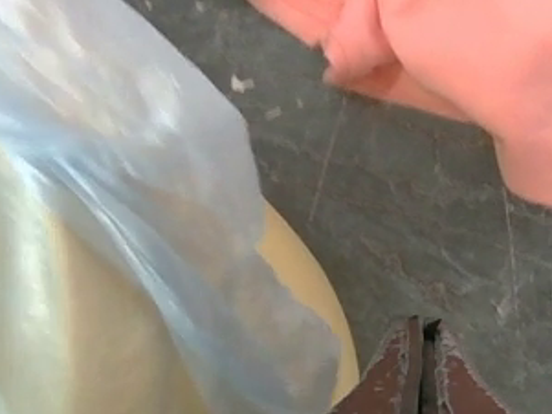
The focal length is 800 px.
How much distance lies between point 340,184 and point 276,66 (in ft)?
0.21

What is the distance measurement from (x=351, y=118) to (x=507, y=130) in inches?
3.20

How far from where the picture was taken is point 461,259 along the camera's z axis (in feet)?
1.09

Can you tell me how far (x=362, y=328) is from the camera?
337mm

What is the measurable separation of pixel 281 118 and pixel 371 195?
0.186 feet

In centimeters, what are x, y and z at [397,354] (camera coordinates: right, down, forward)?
(1.9, 2.3, 12.0)

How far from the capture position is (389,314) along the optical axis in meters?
0.34

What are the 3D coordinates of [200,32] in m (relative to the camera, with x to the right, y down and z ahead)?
(-0.033, -0.083, 0.395)

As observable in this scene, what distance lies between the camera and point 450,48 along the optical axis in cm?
31.7

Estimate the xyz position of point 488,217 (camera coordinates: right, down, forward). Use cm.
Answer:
(9.2, 0.4, 33.2)

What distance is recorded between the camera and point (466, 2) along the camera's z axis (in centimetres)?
32.3

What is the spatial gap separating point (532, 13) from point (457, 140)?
0.06m

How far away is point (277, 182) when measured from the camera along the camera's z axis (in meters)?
0.36

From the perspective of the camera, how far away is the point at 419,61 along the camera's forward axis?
0.32m

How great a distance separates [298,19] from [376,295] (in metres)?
0.13

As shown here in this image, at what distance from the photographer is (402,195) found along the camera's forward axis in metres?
0.34

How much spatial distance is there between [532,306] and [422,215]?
2.44 inches

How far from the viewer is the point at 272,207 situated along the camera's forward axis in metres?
0.35
